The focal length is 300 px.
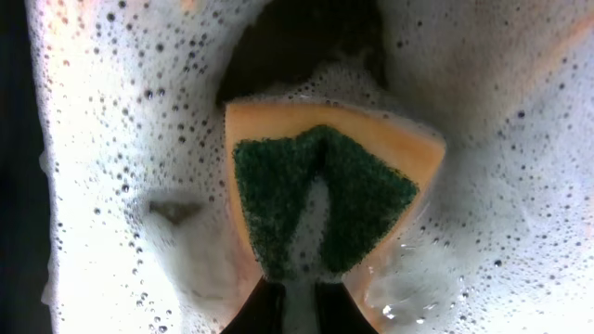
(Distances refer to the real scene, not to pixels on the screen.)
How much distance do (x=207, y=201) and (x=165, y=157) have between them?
0.018 m

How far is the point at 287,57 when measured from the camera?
82mm

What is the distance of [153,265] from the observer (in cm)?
9.6

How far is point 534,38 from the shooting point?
0.077m

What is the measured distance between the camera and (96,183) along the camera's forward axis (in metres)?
0.090

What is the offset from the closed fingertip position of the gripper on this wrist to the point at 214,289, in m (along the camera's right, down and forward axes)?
(-0.026, 0.005, 0.001)

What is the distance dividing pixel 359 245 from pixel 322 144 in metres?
0.029

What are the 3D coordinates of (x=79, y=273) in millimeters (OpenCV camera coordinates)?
(-71, 34, 96)

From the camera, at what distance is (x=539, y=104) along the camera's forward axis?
0.082 metres

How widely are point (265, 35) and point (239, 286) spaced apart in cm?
7.5

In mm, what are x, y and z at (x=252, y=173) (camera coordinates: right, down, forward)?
(-12, 2, 80)

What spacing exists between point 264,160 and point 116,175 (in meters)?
0.047

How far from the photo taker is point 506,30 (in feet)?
0.251

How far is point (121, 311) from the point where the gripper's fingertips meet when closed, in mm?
61

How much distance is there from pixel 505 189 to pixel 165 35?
0.104 meters

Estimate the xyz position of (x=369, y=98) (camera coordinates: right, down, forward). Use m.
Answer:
(0.019, -0.019, 0.084)

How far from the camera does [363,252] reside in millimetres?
82

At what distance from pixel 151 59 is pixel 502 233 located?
0.370ft

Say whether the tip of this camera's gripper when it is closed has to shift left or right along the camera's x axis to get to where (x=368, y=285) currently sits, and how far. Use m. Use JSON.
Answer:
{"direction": "right", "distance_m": 0.022}

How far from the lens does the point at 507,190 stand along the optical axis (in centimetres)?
8.5

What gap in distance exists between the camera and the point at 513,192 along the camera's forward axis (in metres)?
0.085
